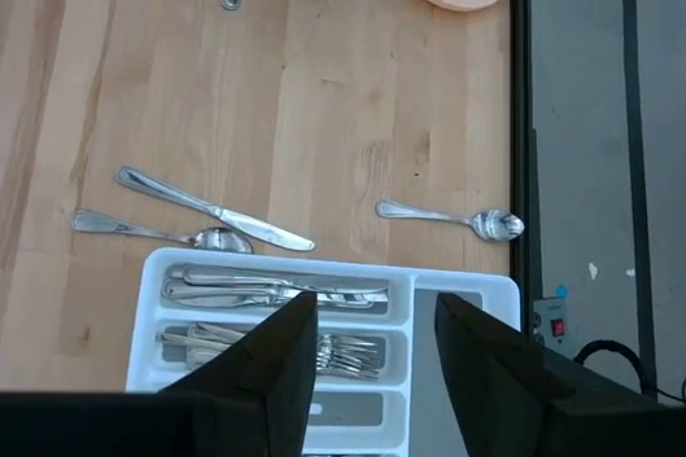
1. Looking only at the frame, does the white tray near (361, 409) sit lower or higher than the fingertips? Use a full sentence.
The white tray near (361, 409) is lower in the frame.
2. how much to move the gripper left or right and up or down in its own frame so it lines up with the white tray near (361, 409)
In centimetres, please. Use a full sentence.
Move the gripper 1.3 centimetres to the right and 27.6 centimetres down.
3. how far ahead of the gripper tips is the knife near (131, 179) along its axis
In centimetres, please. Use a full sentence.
Counting only the direction the gripper points, the knife near (131, 179) is ahead of the jaw tips by 32.7 centimetres.
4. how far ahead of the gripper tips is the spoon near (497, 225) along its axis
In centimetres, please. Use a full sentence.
Counting only the direction the gripper points, the spoon near (497, 225) is ahead of the jaw tips by 37.6 centimetres.
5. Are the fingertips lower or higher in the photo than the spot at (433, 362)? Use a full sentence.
In the photo, the fingertips appear higher than the spot at (433, 362).
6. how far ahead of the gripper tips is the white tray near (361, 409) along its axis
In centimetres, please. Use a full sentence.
Counting only the direction the gripper points, the white tray near (361, 409) is ahead of the jaw tips by 25.6 centimetres.
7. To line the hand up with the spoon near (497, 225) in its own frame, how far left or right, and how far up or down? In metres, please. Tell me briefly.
You'd move 0.178 metres to the right and 0.110 metres down.
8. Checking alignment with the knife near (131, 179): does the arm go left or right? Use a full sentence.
To bring the tool in line with the knife near (131, 179), nudge it left.
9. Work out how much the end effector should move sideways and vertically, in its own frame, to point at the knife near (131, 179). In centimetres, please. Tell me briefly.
Move 22.6 centimetres to the left and 4.2 centimetres down.
